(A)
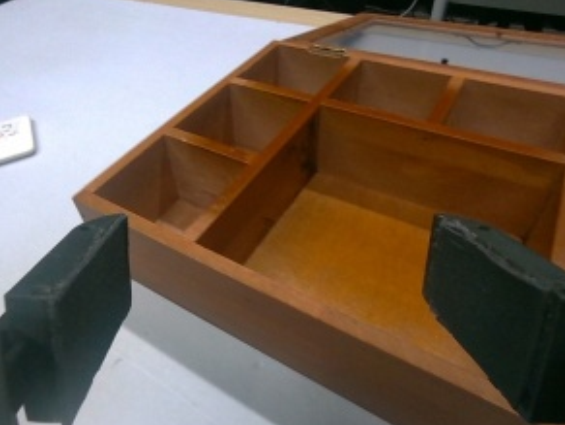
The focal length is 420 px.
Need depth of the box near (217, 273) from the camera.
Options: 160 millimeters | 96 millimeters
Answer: 160 millimeters
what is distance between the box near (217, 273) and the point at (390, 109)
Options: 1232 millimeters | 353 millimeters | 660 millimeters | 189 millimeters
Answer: 189 millimeters
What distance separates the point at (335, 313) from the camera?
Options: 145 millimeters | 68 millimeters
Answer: 145 millimeters
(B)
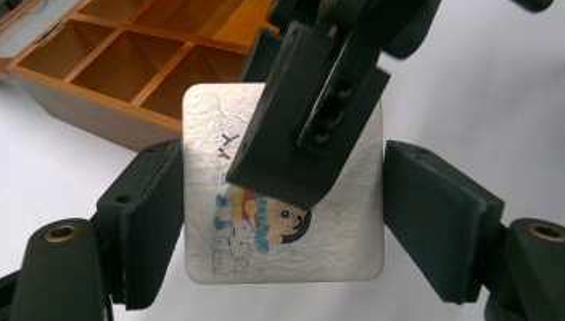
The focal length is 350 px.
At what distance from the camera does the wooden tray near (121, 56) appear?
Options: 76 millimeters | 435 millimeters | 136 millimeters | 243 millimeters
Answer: 243 millimeters
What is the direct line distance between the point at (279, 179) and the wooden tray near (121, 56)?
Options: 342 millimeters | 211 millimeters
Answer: 211 millimeters
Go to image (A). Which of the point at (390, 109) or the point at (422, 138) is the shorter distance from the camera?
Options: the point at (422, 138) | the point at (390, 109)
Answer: the point at (422, 138)
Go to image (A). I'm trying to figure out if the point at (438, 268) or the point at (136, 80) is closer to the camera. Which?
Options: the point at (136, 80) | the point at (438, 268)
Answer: the point at (438, 268)
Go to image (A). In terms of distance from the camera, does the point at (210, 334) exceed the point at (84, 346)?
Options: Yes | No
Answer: Yes
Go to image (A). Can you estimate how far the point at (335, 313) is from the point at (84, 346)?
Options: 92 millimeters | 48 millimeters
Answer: 92 millimeters
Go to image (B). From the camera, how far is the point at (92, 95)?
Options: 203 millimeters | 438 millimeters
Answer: 203 millimeters
